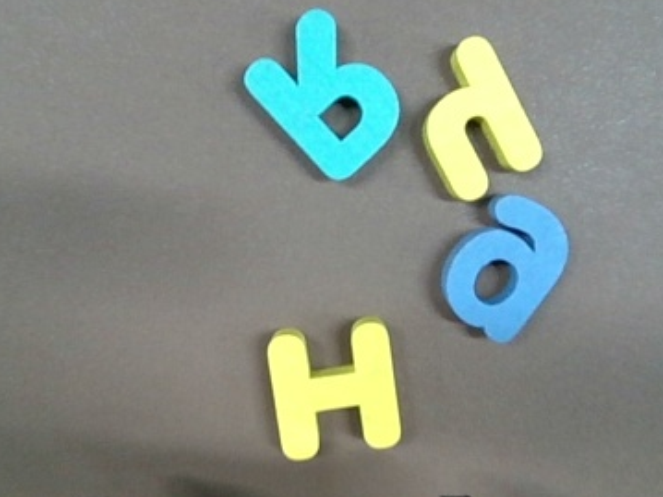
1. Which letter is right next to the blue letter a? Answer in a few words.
The yellow lowercase h
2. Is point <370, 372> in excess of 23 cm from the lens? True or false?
False.
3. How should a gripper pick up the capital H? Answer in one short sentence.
Grip it gently across its middle bar or one of its legs, as it looks like soft foam.
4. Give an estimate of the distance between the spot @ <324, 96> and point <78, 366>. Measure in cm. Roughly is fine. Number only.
9
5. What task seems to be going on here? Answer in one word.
Sorting
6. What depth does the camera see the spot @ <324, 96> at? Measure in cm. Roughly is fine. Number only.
17
